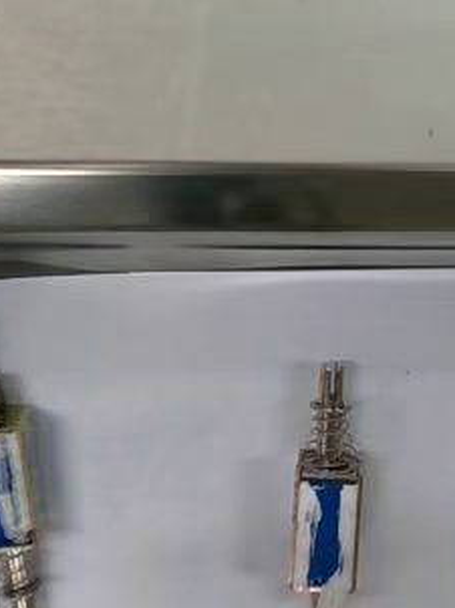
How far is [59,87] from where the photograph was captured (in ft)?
0.56

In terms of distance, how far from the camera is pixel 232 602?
7.52 inches

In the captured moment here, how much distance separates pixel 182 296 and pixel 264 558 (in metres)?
0.07

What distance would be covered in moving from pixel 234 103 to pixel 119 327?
0.05 metres

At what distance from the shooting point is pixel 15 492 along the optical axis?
17.0cm

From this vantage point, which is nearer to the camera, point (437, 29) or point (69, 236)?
point (69, 236)

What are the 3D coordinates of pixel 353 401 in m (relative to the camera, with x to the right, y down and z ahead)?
(0.030, 0.023, 0.183)

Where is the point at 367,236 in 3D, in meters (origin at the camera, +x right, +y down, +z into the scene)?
(0.027, -0.013, 0.152)

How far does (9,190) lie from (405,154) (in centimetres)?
8.5

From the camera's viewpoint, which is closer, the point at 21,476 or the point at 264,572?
the point at 21,476

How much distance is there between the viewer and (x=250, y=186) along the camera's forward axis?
145mm

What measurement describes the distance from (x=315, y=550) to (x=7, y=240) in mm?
98

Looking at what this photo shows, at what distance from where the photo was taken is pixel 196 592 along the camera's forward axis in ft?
0.62

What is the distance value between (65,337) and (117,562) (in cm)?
5.6

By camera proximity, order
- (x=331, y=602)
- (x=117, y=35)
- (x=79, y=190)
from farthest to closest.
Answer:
1. (x=331, y=602)
2. (x=117, y=35)
3. (x=79, y=190)

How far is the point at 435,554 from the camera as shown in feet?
0.63

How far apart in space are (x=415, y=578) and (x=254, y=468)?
0.05m

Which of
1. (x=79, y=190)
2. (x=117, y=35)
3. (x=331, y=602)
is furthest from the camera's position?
(x=331, y=602)

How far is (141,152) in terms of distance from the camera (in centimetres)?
17.3

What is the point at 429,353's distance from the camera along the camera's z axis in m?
0.18

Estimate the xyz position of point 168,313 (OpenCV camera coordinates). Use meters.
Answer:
(-0.013, 0.002, 0.177)

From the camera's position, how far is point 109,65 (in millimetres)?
170

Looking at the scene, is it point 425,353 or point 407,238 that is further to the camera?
point 425,353
